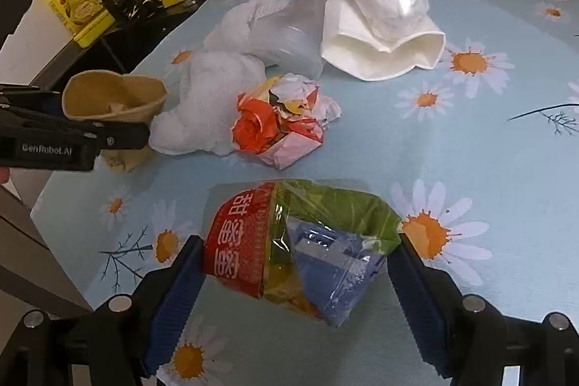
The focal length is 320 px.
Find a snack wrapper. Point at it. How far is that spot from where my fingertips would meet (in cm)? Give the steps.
Where the fingertips would meet: pixel (297, 249), depth ~ 12.9 cm
Snack wrapper: pixel (299, 243), depth ~ 10.1 cm
Ahead = object depth - fingertip depth = 10.1 - 12.9 = -2.8 cm
Right of the fingertips ~ 0.0 cm
Down from the fingertips ~ -1.0 cm
Total distance = sqrt(ahead**2 + right**2 + down**2) = sqrt((-2.8)**2 + 0.0**2 + (-1.0)**2) = 3.0 cm
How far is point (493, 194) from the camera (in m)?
0.136
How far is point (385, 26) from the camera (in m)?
0.178
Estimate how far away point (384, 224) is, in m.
0.104
